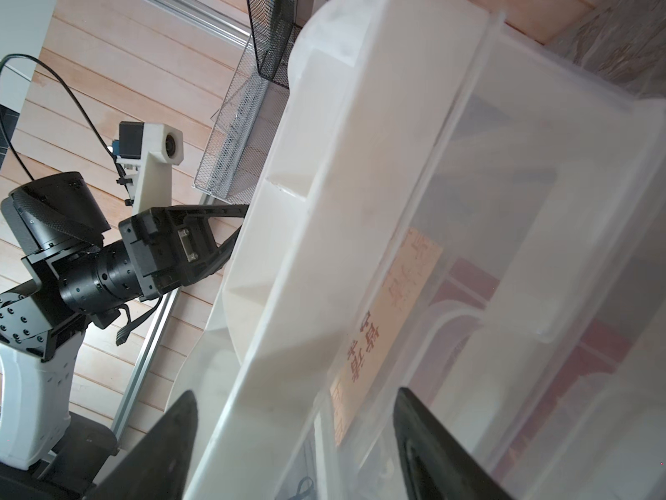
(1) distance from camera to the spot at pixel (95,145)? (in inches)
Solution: ~23.8 inches
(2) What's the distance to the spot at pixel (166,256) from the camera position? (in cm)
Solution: ~21.4 centimeters
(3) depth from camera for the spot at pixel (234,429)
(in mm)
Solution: ~95 millimeters
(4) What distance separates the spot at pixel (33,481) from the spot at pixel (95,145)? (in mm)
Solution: ~626 millimeters
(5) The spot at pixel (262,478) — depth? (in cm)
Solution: ~10.2 centimeters
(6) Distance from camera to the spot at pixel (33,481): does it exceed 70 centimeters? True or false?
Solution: false
